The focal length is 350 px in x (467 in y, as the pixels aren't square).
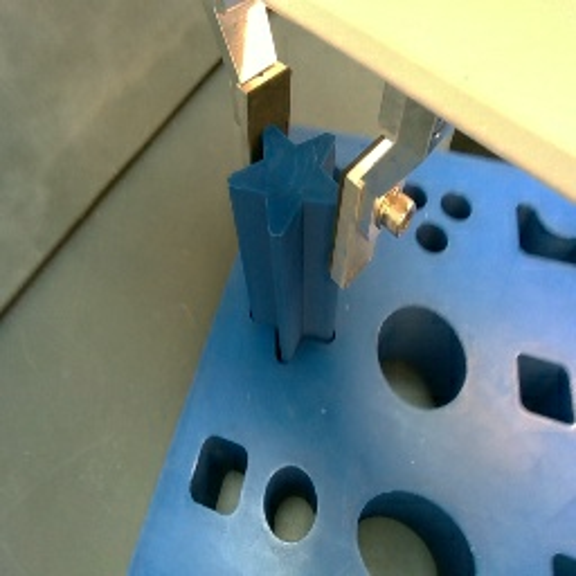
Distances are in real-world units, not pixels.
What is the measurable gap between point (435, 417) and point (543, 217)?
0.123 m

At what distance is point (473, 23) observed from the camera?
0.209 feet

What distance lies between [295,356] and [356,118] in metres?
0.227

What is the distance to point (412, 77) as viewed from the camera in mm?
67

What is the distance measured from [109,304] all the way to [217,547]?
0.172 m

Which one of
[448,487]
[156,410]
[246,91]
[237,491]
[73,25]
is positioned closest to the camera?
[246,91]

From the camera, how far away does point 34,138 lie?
0.278 m

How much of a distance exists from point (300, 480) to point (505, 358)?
0.359 ft

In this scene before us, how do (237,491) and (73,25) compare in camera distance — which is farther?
(73,25)

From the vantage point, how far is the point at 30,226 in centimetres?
27.4

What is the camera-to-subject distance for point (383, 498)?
156 millimetres

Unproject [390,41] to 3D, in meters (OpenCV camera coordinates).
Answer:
(0.022, -0.037, 0.069)

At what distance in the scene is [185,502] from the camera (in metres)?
0.153

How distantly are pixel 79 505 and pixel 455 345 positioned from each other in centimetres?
22.0

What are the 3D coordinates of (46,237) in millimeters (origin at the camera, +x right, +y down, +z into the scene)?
(-189, -32, 280)

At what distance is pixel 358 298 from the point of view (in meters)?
0.191

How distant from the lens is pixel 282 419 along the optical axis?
0.165 meters

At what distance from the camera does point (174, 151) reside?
33.4 cm

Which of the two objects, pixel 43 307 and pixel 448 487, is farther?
pixel 43 307

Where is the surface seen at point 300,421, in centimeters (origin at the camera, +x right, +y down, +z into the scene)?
(0.9, 4.6, 16.4)

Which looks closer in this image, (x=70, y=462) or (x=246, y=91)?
(x=246, y=91)

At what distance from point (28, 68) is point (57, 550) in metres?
0.266

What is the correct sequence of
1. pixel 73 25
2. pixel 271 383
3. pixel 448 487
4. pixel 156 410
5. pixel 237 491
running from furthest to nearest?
pixel 73 25 → pixel 156 410 → pixel 237 491 → pixel 271 383 → pixel 448 487
